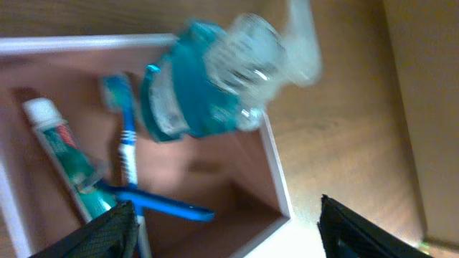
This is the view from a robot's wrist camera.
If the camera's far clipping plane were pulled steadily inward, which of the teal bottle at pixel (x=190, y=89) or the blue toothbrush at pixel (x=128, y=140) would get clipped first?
the blue toothbrush
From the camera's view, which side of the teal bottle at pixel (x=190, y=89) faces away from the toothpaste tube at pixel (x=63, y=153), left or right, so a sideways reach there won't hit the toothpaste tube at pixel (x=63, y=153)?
right
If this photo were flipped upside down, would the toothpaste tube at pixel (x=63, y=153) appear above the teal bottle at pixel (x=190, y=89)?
yes
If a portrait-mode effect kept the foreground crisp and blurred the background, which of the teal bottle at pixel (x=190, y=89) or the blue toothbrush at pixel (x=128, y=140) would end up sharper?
the teal bottle
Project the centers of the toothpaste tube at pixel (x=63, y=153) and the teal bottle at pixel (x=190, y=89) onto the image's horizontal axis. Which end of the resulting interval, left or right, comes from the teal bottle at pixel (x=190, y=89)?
right
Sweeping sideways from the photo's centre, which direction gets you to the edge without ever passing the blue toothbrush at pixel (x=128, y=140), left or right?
right
